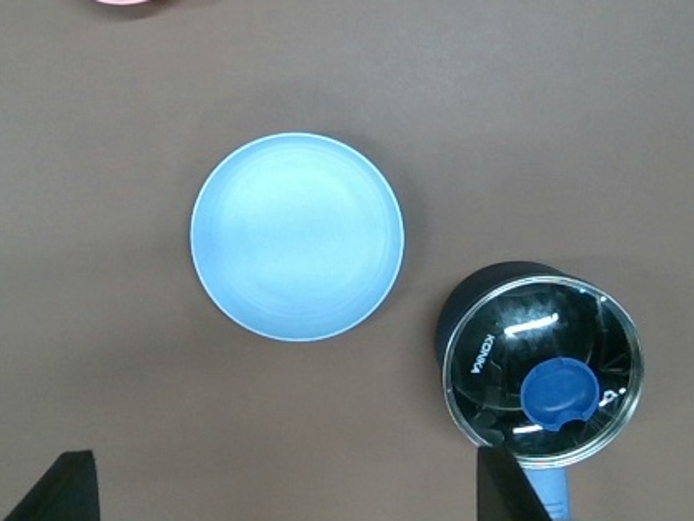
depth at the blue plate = 618 mm
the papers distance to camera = not in this picture
